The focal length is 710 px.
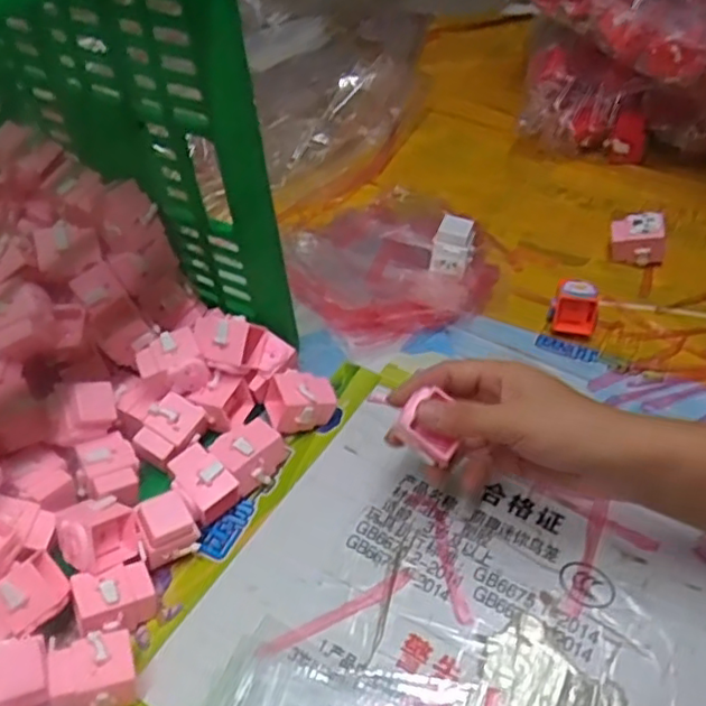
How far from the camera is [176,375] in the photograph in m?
0.500

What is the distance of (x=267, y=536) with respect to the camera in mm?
494

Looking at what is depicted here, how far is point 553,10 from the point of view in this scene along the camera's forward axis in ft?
2.353

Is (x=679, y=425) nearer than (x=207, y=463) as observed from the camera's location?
Yes

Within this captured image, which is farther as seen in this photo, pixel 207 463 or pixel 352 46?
pixel 352 46

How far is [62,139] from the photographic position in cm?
54.7

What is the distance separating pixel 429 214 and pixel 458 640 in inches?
17.39

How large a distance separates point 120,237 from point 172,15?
0.556 feet

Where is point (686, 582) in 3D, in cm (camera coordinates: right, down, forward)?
(21.1, 14.5, 45.1)

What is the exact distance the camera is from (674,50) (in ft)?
2.090

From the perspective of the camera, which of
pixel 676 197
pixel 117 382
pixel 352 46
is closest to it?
pixel 117 382

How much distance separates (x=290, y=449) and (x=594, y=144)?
47.4 centimetres

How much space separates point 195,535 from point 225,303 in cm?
19.8

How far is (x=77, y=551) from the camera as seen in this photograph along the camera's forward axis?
435 millimetres

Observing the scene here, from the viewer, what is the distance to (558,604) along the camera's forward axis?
1.456 ft

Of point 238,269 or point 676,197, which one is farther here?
point 676,197

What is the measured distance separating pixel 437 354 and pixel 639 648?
0.868 ft

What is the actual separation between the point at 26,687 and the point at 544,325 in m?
0.460

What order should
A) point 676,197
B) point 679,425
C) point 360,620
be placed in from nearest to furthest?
point 679,425, point 360,620, point 676,197

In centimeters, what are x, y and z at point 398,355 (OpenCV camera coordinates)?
(3.8, 0.2, 59.5)

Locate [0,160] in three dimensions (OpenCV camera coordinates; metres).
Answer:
(-0.262, -0.143, 0.530)

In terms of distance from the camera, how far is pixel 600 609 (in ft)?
1.449

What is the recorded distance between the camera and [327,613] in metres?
0.450
